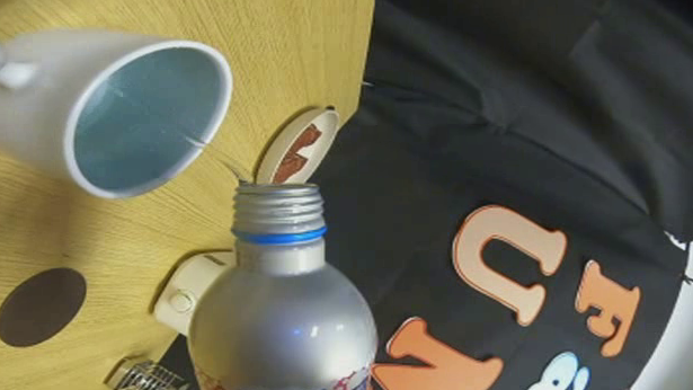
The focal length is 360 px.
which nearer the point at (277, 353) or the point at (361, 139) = the point at (277, 353)
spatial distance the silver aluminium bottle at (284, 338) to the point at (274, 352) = 0.005 m
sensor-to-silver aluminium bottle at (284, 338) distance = 0.092 m
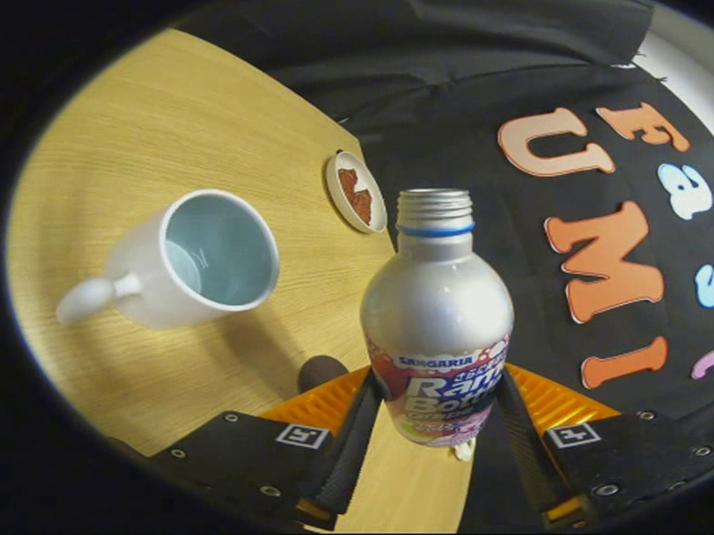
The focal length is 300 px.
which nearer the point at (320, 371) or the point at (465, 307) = the point at (465, 307)
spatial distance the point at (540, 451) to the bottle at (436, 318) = 0.065 m
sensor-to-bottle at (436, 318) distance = 0.099 m
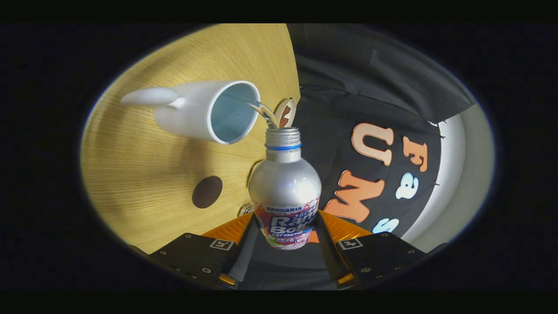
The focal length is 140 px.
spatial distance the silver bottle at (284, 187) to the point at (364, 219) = 0.877 m
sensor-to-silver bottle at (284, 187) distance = 0.101 m
